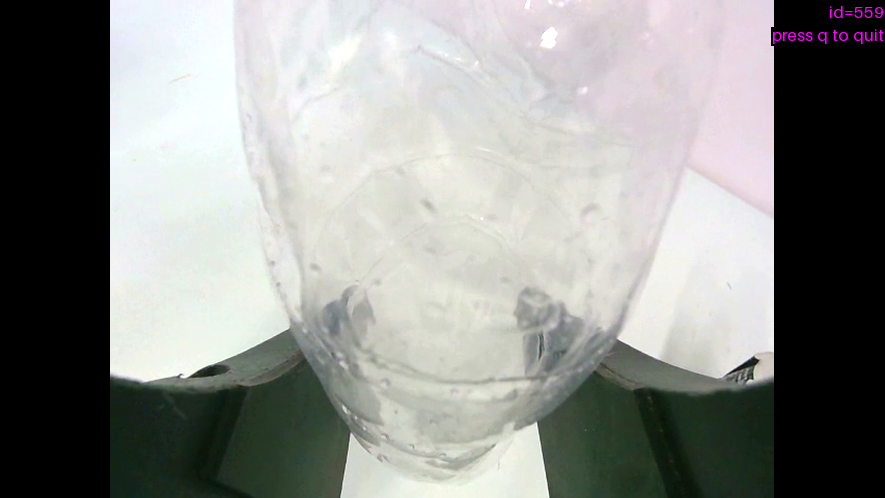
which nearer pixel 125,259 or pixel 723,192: Pixel 125,259.
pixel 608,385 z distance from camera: 3 inches.
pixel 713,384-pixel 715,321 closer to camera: Pixel 713,384.
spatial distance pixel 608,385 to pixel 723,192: 24 inches.
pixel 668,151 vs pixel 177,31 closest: Pixel 177,31.
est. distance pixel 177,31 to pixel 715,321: 26 inches.
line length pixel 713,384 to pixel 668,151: 22 inches.
